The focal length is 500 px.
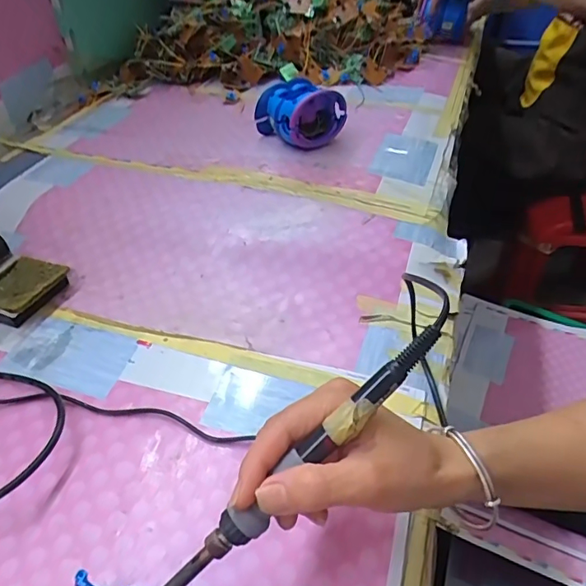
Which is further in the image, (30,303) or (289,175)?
(289,175)

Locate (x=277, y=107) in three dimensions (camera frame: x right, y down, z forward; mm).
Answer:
(-18, -223, 605)

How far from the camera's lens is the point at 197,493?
1.134 ft

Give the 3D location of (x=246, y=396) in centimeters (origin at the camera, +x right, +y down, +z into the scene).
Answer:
(-3.7, 8.2, 39.9)

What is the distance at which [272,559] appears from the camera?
0.313 m

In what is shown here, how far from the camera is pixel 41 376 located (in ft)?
1.369

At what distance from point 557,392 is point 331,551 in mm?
678

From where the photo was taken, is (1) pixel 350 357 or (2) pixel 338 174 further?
(2) pixel 338 174

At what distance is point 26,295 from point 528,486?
1.426 ft

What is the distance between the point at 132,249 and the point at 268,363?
0.684ft

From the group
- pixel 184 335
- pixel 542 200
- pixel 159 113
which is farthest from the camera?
pixel 542 200

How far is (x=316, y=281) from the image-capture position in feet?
1.601

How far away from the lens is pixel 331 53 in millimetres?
769

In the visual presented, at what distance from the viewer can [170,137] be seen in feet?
2.177

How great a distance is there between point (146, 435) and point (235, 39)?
649 millimetres

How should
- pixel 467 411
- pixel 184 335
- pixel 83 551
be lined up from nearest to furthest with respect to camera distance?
pixel 83 551 → pixel 184 335 → pixel 467 411

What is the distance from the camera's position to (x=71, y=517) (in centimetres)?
33.6

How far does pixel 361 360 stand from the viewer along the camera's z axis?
1.390 feet

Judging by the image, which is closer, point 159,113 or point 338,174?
point 338,174

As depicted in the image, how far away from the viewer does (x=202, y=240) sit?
1.707ft

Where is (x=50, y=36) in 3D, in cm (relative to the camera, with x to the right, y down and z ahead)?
(-34.3, -36.2, 71.1)

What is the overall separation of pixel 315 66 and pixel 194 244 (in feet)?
1.322

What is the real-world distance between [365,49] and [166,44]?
0.311 m
